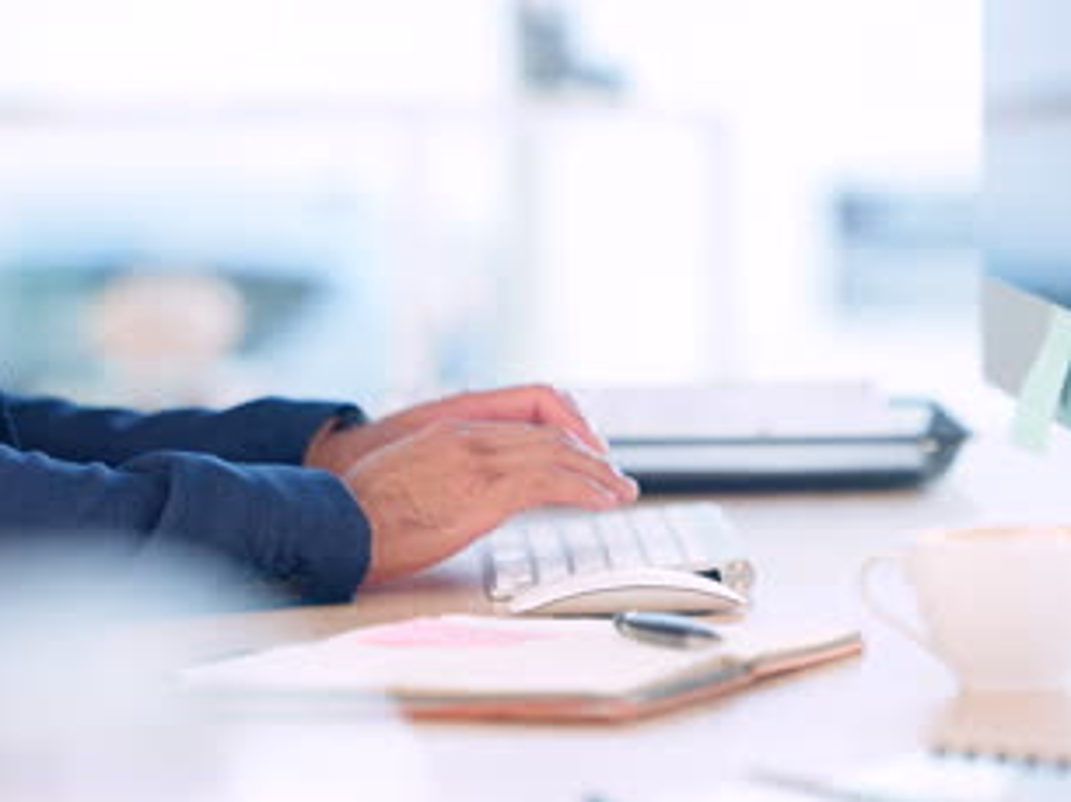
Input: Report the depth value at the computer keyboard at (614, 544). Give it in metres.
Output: 1.872 metres.
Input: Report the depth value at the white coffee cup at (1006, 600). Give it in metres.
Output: 1.480 metres.
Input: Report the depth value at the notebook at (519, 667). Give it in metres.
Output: 1.505 metres.
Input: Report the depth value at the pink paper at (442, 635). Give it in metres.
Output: 1.589 metres.
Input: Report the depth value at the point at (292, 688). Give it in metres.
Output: 1.495 metres.
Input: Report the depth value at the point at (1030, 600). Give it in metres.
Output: 1.482 metres.
